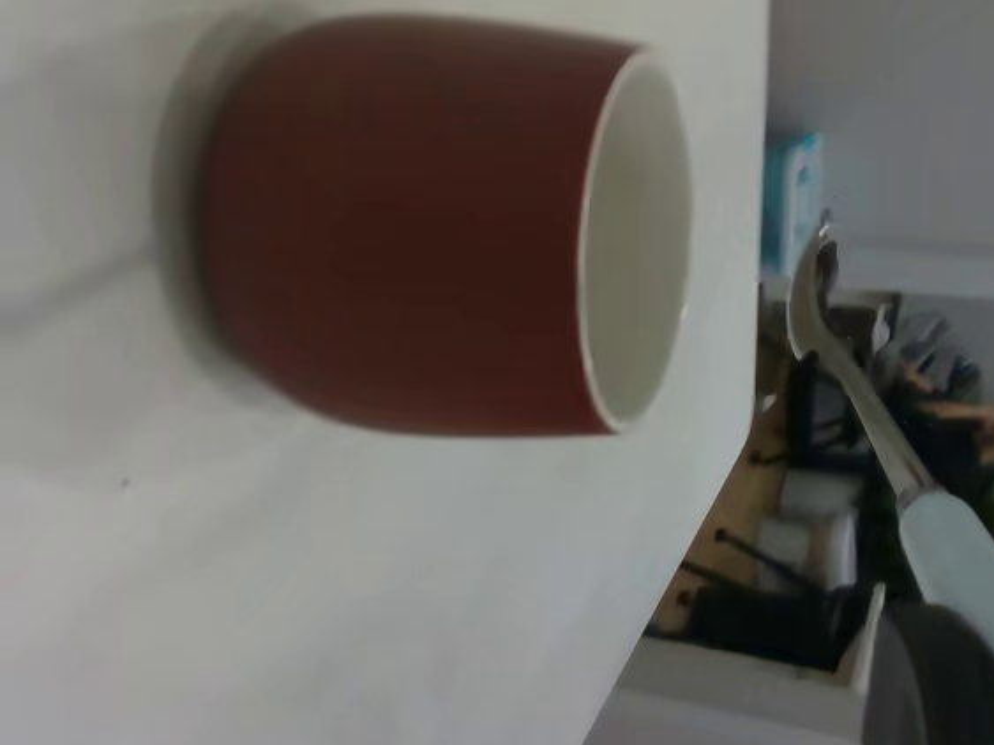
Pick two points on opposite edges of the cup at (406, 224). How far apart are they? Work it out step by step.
True size ≈ 11.0 cm
Edge pixels: (194, 213), (688, 239)
Size in pixels = √((688 − 194)² + (239 − 213)²) = 495 px
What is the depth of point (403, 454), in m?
0.32
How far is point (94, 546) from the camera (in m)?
0.21
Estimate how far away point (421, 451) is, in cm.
33.0
